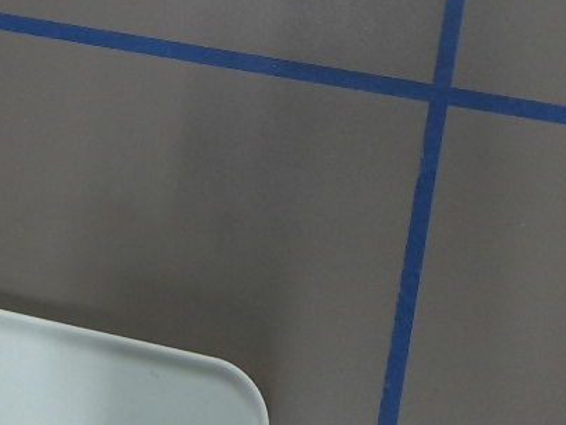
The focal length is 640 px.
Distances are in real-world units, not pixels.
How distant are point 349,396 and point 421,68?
0.18m

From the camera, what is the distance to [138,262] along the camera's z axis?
356 mm

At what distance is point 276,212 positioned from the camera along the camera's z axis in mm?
356

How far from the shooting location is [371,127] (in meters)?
0.36

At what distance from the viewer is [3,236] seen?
1.173 feet

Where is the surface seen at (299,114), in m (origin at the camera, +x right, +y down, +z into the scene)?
(0.009, -0.055, 0.358)

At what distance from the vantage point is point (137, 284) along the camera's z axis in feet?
1.17

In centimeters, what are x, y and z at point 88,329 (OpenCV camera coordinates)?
(-10.6, 6.4, 34.8)

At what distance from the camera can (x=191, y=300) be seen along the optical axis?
1.163 feet

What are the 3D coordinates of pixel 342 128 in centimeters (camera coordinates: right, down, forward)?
(3.3, -4.7, 35.8)

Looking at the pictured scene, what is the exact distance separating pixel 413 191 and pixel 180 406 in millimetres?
171

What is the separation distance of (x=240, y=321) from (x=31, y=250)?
0.408 feet

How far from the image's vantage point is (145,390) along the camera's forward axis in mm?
348

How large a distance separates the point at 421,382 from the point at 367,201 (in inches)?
3.94

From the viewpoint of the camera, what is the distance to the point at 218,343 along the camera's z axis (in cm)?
35.3

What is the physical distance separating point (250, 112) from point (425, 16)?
0.11 m

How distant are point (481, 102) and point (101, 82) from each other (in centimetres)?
21.4

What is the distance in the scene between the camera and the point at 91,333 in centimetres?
34.7
